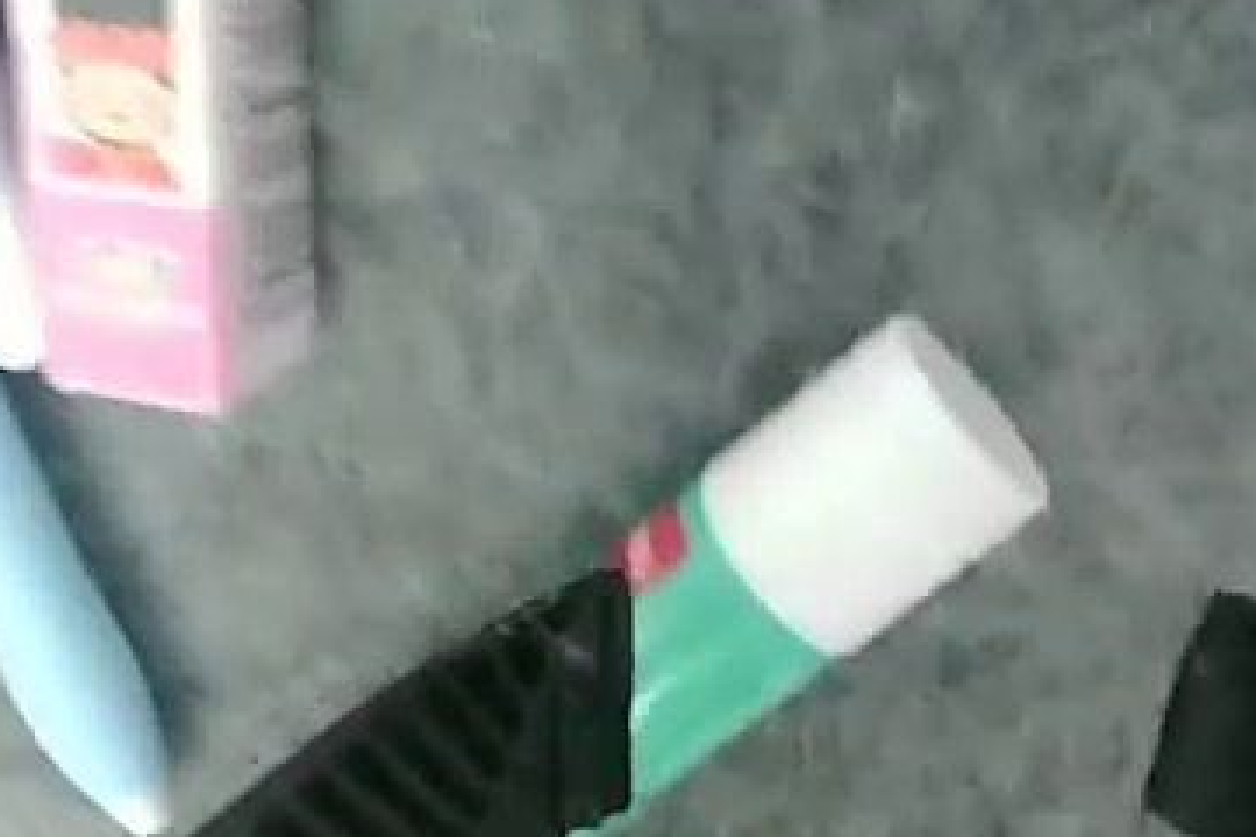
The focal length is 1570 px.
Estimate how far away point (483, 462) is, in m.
0.14
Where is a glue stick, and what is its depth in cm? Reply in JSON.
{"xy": [793, 542], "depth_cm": 12.7}
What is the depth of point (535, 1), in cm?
12.7
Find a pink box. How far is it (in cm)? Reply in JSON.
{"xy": [134, 183], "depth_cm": 12.1}
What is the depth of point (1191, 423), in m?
0.14
